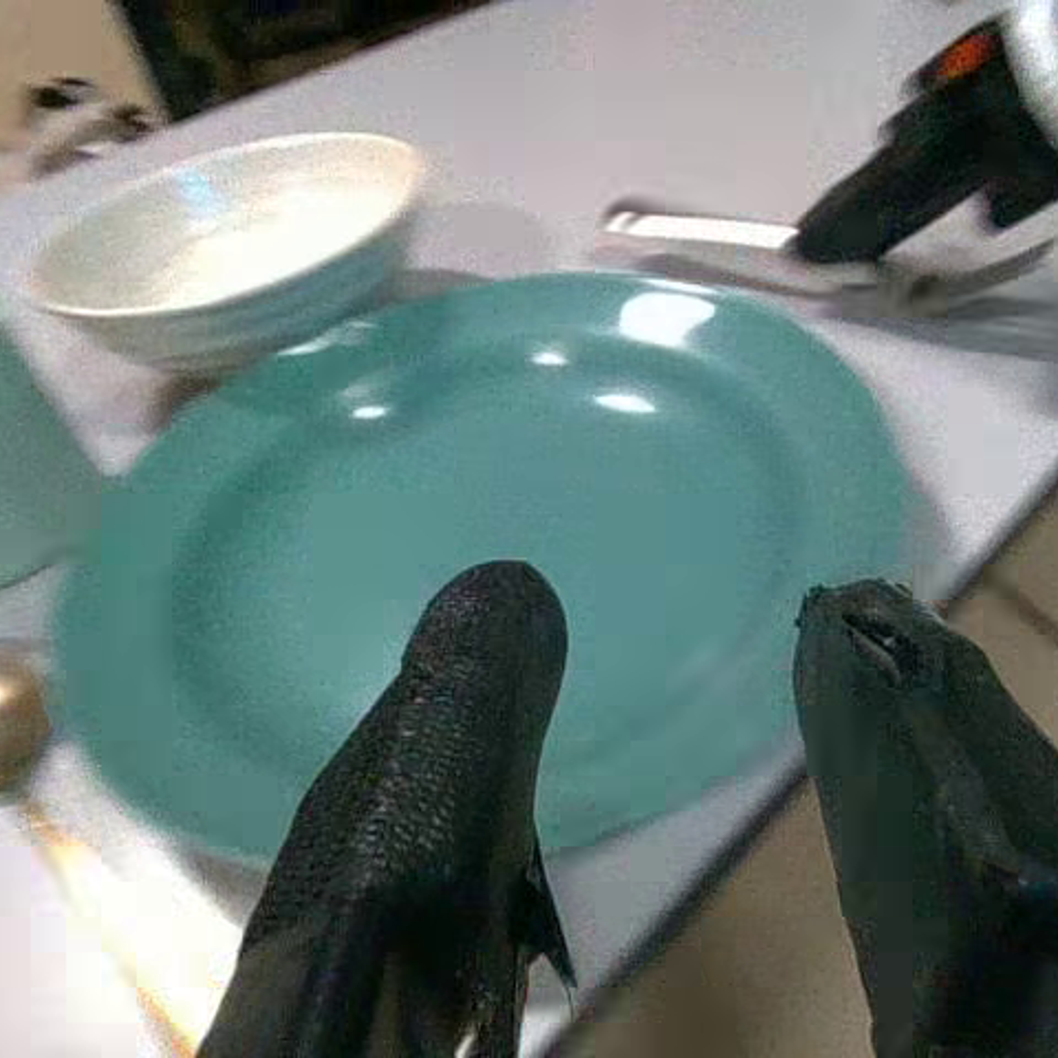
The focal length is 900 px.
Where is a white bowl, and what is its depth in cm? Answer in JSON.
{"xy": [225, 258], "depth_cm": 39.4}
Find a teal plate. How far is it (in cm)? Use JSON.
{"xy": [651, 439], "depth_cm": 28.5}
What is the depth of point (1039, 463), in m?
0.265
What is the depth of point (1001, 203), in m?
0.284
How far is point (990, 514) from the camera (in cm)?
25.3
